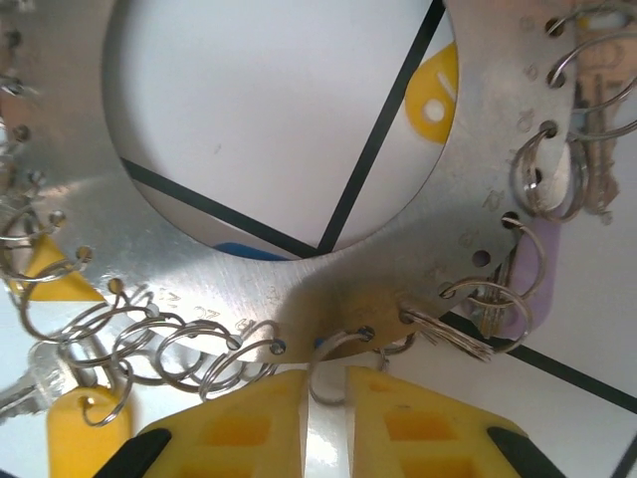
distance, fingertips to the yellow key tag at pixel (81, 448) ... 0.08 meters
